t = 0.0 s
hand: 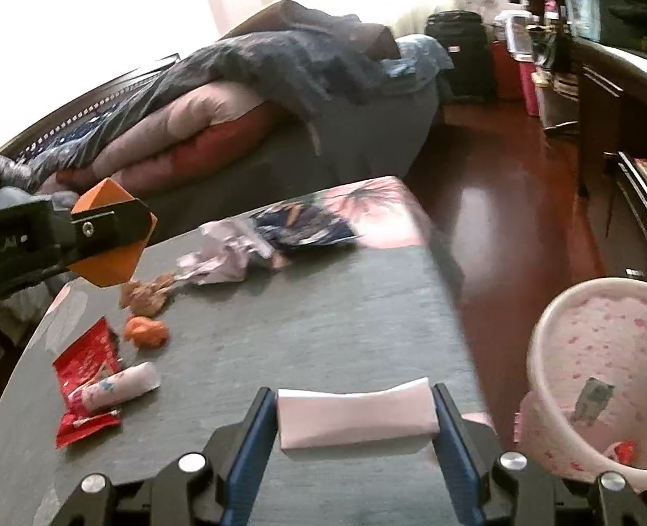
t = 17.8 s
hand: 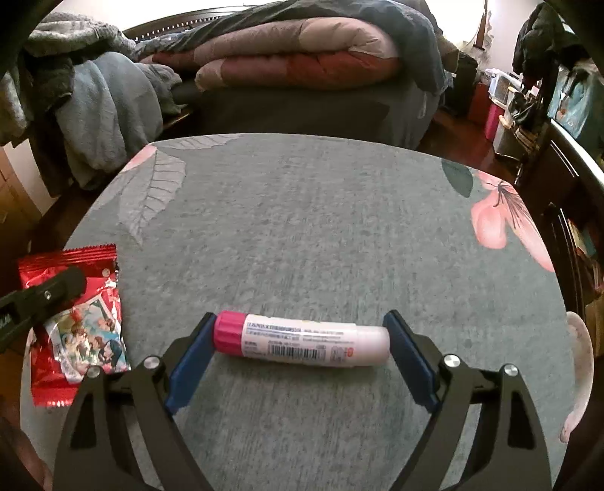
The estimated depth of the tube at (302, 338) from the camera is 0.10m.
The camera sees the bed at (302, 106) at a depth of 0.43m.
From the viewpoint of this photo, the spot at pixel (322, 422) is 0.10m away.
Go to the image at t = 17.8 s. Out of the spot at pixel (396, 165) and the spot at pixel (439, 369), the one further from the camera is the spot at pixel (396, 165).
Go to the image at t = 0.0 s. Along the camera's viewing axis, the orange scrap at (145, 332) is 0.27m out.
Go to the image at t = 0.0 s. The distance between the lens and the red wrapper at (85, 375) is 0.26m.
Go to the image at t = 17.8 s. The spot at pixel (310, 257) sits 0.16m from the camera.
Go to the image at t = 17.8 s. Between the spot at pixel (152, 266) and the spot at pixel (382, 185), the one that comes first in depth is the spot at pixel (152, 266).
